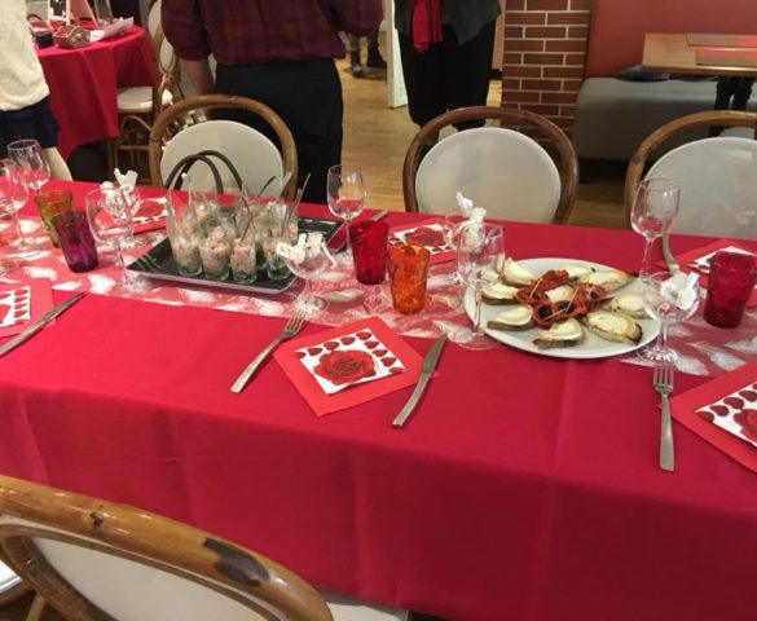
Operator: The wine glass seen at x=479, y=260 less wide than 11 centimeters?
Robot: Yes
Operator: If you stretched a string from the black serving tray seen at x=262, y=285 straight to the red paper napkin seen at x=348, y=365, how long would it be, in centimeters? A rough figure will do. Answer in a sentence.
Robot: From the black serving tray seen at x=262, y=285 to the red paper napkin seen at x=348, y=365 it is 30 centimeters.
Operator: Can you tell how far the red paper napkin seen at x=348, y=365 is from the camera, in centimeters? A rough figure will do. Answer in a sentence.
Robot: Looking through the camera, the red paper napkin seen at x=348, y=365 is about 172 centimeters away.
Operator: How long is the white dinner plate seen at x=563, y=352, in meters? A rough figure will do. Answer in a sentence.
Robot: At its longest, the white dinner plate seen at x=563, y=352 measures roughly 0.30 meters.
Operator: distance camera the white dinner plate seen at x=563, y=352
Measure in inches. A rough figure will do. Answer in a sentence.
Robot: The estimated depth of the white dinner plate seen at x=563, y=352 from the camera is 68 inches.
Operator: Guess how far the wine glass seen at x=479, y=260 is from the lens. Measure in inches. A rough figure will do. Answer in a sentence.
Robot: Measured from the camera, the wine glass seen at x=479, y=260 is 73 inches away.
